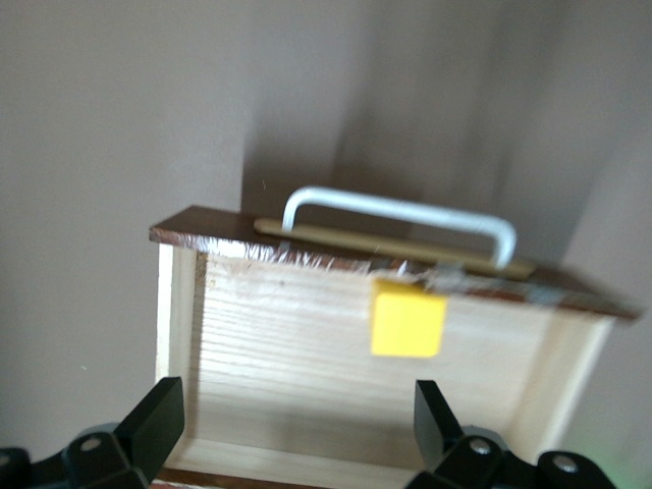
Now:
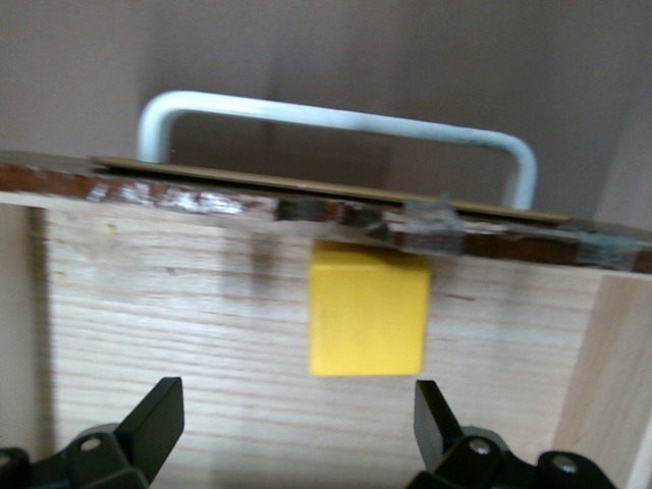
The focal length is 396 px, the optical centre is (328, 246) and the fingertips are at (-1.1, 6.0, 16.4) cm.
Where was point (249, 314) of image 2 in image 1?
[328, 312]
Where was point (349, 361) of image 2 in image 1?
[397, 347]
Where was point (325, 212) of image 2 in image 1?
[391, 267]
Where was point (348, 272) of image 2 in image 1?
[400, 300]
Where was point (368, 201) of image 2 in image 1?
[416, 260]
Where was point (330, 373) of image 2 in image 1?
[385, 353]
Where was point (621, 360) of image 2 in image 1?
[561, 354]
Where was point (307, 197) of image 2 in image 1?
[382, 258]
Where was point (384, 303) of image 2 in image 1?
[419, 317]
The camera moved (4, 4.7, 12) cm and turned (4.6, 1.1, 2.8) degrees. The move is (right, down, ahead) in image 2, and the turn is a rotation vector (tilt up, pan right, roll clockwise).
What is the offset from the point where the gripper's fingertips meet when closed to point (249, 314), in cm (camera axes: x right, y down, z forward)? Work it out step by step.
Match in image 1: (328, 312)
Lens distortion: small
Corrected for the turn = (328, 312) rotated by (-4.6, -1.1, -2.8) degrees = (324, 345)
Shift in x = 324 − 249 = 75 px
Pixels from centre = 324 − 328 = -4 px
Depth = (focal length × move right − pixels from centre × move ahead) / shift = (396 × 4 − (-4) × 12) / 75 = (1584 − (-48)) / 75 = 1632 / 75 = 21.8 cm
Right of the camera = (x − centre x) × depth / focal length = (249 − 328) × 21.8 / 396 = -4.3 cm
Down from the camera = (y − centre y) × depth / focal length = (314 − 246) × 21.8 / 396 = 3.7 cm
From the fingertips = (right, down, depth) − fingertips = (-4.3, 3.7, 21.8) − (-1.1, 6.0, 16.4) = (-3.2, -2.3, 5.4) cm
Between the fingers? no
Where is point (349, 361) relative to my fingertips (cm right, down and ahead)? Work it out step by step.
Match in image 1: (397, 347)
Lens distortion: small
Corrected for the turn = (397, 347) rotated by (-4.6, -1.1, -2.8) degrees = (396, 378)
Shift in x = 396 − 349 = 47 px
Pixels from centre = 396 − 328 = 68 px
Depth = (focal length × move right − pixels from centre × move ahead) / shift = (396 × 4 − 68 × 12) / 47 = (1584 − 816) / 47 = 768 / 47 = 16.3 cm
Right of the camera = (x − centre x) × depth / focal length = (349 − 328) × 16.3 / 396 = 0.9 cm
Down from the camera = (y − centre y) × depth / focal length = (361 − 246) × 16.3 / 396 = 4.7 cm
From the fingertips = (right, down, depth) − fingertips = (0.9, 4.7, 16.3) − (-1.1, 6.0, 16.4) = (2.0, -1.3, -0.1) cm
Between the fingers? maybe
